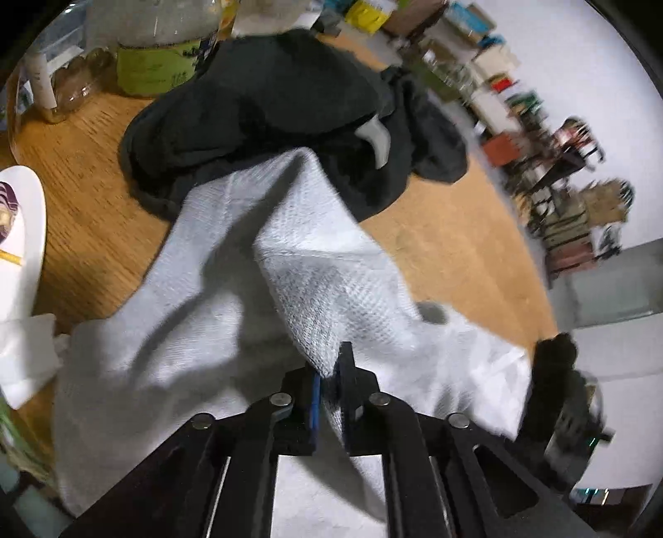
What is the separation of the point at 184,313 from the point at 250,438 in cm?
11.5

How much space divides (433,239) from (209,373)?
0.892ft

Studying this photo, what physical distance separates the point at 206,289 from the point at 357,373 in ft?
0.366

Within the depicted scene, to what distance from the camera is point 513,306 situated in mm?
398

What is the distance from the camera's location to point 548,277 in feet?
6.387

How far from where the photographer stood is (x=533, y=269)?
52.1 cm

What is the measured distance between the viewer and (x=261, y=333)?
0.152 m

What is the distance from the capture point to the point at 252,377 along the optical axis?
15.0 centimetres

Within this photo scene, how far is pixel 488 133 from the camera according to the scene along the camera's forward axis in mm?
1562

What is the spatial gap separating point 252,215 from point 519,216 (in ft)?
7.736

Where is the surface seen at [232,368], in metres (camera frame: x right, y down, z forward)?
(-0.062, 0.054, 0.147)

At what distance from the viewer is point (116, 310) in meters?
0.130

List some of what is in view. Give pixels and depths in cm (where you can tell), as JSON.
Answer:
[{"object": "folded paper", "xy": [25, 356]}, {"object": "white plate", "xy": [21, 240]}, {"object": "white waffle-knit garment", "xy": [232, 298], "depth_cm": 15.0}, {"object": "wooden table", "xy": [448, 232], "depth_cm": 30.8}, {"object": "dark crumpled garment", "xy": [274, 120]}]

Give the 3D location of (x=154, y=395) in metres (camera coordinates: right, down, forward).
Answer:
(-0.114, 0.073, 0.125)

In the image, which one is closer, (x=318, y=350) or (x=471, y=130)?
(x=318, y=350)

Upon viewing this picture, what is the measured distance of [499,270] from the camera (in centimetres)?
38.1

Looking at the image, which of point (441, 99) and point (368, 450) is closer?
point (368, 450)

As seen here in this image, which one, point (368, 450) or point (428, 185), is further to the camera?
point (428, 185)
